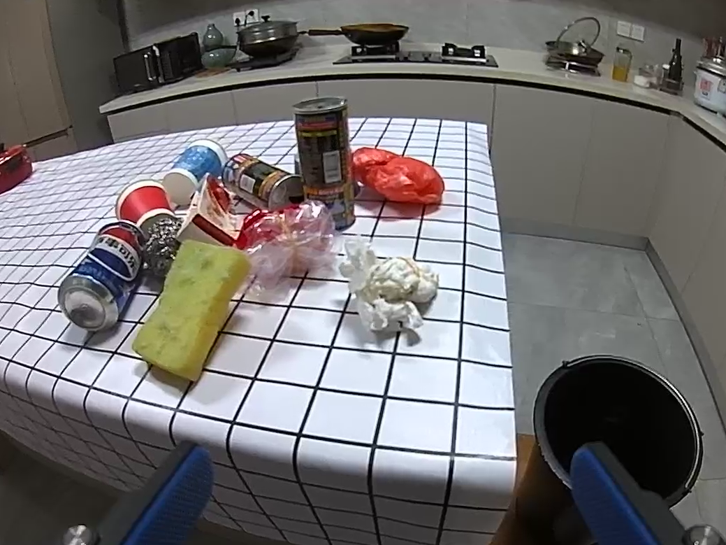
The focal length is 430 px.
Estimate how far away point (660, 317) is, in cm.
156.6
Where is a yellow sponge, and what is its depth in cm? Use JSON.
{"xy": [176, 337], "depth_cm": 27.4}
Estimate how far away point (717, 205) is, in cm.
119.9
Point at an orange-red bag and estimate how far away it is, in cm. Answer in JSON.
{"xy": [405, 180], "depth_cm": 42.4}
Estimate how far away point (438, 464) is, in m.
0.231
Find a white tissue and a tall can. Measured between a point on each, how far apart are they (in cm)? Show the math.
White tissue: at (390, 287), depth ≈ 30.4 cm
Tall can: at (320, 119), depth ≈ 34.9 cm
Gap in the image plane ≈ 16.8 cm
Depth gap = 34.9 - 30.4 = 4.5 cm
Distance = √(gap in the image plane² + depth gap²) = √(16.8² + 4.5²) = 17.4 cm
